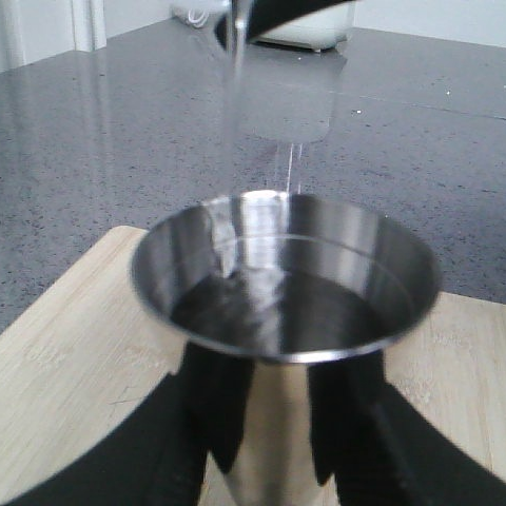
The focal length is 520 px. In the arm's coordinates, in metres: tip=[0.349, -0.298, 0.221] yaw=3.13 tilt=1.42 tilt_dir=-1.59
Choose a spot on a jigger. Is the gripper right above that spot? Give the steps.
Jigger: pixel (286, 292)
Spot straight below the gripper: (273, 379)
Offset right in the picture ≈ 0.001 m
Offset up in the picture ≈ 0.002 m
Picture right, in the arm's axes = (cos(yaw), sin(yaw)) = (cos(3.13), sin(3.13)) = (-1.000, 0.012)
Picture up, in the arm's axes = (-sin(yaw), cos(yaw)) = (-0.012, -1.000)
Move = offset right · picture right + offset up · picture up = 0.001 · (-1.000, 0.012) + 0.002 · (-0.012, -1.000) = (-0.001, -0.002) m
Goal = tip + move = (0.349, -0.298) + (-0.001, -0.002) = (0.348, -0.300) m
Distance to move = √((-0.001)² + (-0.002)²) = 0.002 m
Lined up (within 0.02 m)? 0.002 < 0.02, so yes
